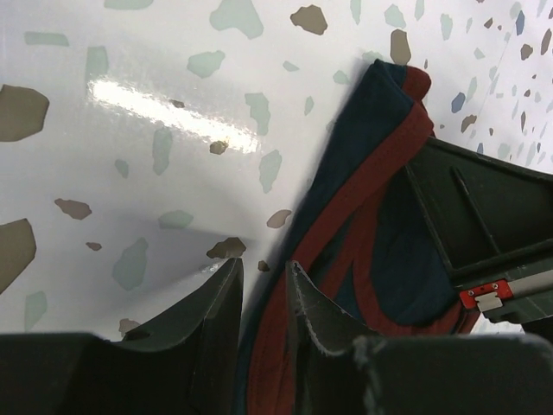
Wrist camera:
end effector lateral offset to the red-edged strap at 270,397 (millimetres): right by 1
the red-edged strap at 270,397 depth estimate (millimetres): 193
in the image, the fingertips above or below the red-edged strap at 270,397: above
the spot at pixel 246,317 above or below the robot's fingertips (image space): below
